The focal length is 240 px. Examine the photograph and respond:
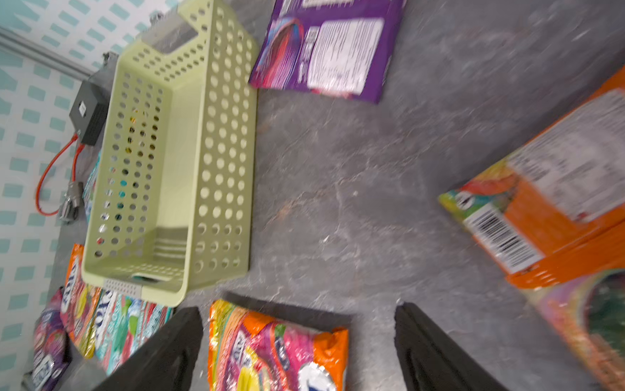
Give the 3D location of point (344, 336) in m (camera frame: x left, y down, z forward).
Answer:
(-0.024, 0.102, 0.193)

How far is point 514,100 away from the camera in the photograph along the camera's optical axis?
178 mm

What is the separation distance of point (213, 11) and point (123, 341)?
0.398 m

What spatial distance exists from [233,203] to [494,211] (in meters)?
0.209

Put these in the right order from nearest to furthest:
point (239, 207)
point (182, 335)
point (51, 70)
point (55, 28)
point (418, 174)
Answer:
1. point (182, 335)
2. point (418, 174)
3. point (239, 207)
4. point (55, 28)
5. point (51, 70)

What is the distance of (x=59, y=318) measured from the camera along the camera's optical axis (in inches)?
17.68

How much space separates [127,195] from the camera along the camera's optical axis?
1.053 feet

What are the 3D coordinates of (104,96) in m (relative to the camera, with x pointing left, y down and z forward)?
(0.510, -0.226, 0.546)

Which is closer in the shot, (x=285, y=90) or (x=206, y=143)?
(x=206, y=143)

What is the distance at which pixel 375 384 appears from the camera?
0.633ft

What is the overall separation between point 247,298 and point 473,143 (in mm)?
248

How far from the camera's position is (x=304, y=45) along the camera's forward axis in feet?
0.798

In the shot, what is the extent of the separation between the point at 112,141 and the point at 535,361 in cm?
46.7

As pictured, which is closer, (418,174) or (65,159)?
(418,174)

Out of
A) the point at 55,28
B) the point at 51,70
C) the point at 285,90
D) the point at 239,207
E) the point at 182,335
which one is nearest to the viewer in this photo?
the point at 182,335

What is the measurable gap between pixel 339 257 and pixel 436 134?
124mm

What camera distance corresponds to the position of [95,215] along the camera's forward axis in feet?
0.947

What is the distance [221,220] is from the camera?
8.74 inches

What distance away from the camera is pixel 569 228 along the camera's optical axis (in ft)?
0.453

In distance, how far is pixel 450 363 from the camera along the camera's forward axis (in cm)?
6.9

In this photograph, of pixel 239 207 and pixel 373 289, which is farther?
pixel 239 207

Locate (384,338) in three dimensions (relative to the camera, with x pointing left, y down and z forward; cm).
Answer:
(-5.5, 10.4, 19.4)

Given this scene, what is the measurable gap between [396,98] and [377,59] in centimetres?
3.6
